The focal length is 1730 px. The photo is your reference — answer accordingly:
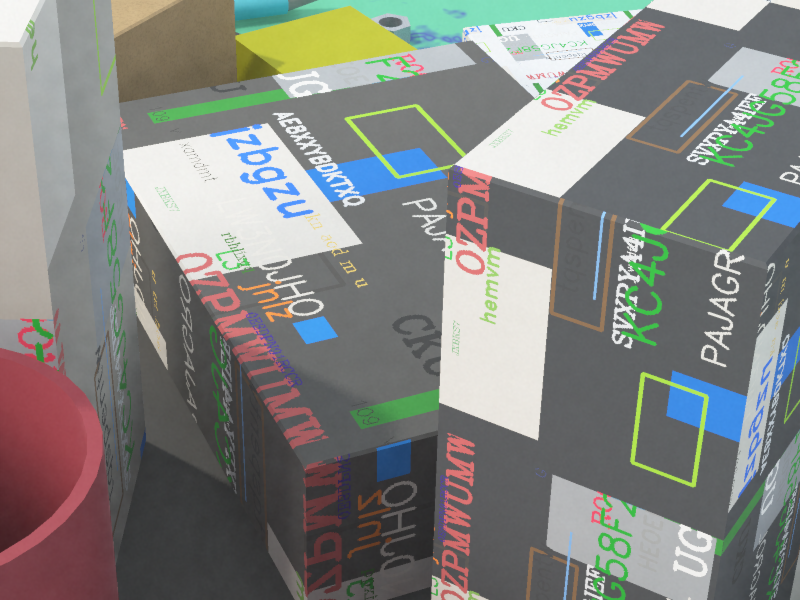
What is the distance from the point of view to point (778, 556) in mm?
369

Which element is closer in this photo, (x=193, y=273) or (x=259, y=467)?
(x=259, y=467)

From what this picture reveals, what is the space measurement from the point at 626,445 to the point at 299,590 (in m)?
0.158

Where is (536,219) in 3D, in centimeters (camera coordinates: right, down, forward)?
(2.4, -1.4, 30.7)

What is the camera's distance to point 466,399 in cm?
33.7

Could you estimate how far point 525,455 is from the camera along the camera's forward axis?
336 mm

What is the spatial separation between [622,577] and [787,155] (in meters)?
0.088

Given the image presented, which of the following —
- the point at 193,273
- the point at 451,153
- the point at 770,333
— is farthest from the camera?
the point at 451,153

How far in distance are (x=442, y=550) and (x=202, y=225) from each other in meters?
0.185

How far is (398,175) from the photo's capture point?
0.544m

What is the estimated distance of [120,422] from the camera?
0.471 m

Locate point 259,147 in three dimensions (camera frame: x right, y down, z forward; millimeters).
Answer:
(-45, -49, 557)

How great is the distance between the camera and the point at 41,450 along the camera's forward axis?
0.367m

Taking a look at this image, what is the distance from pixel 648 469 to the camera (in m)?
0.321

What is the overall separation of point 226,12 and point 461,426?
33.8cm

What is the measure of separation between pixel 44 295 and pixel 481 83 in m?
0.256

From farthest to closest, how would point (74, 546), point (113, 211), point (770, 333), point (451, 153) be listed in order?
point (451, 153), point (113, 211), point (74, 546), point (770, 333)

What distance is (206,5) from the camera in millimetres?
631

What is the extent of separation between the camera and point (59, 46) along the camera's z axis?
14.90 inches

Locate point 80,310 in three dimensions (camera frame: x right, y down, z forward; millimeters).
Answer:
(-76, 2, 411)

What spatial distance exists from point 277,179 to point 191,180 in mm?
27

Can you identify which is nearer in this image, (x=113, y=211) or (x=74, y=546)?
(x=74, y=546)

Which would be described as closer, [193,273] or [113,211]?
[113,211]
